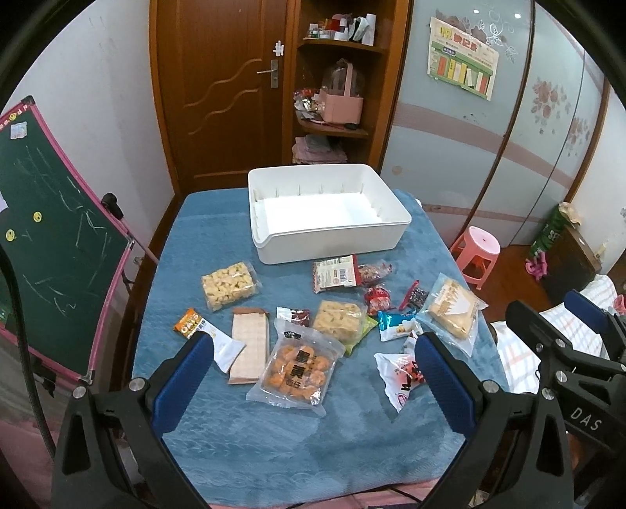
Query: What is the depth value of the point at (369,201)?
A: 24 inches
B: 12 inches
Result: A
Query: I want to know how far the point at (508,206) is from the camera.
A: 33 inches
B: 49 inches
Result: B
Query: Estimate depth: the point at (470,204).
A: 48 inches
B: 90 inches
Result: A
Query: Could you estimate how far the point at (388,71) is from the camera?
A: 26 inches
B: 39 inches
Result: A
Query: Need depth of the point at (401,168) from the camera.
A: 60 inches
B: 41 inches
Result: B
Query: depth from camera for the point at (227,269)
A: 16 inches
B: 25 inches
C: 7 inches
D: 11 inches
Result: A
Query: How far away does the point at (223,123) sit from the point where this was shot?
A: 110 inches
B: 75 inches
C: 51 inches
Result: C
